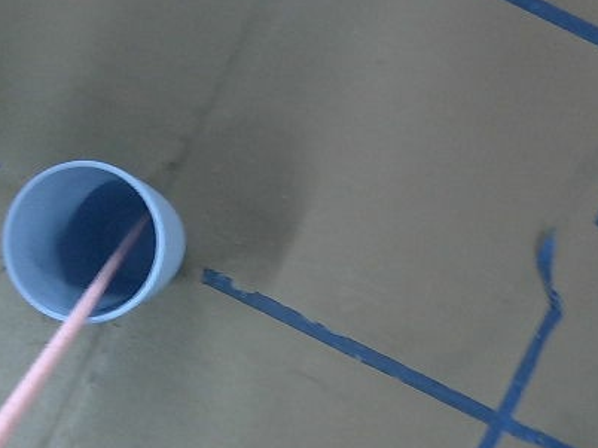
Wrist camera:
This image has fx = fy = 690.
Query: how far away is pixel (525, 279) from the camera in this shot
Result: 423 mm
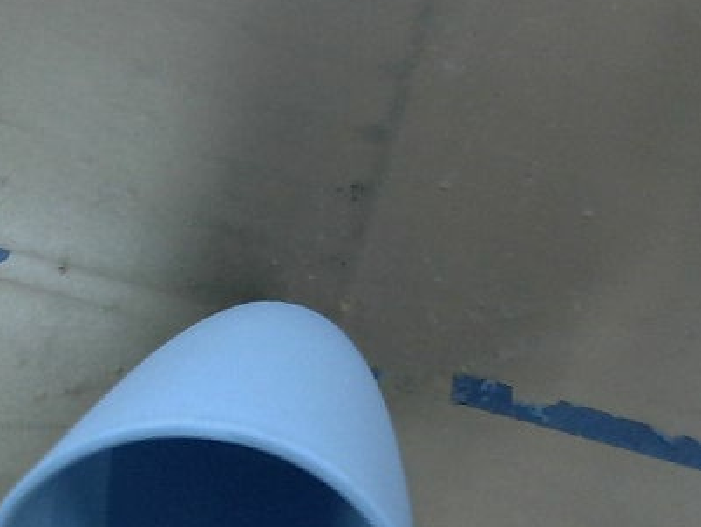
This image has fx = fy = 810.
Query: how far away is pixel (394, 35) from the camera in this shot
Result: 246 mm
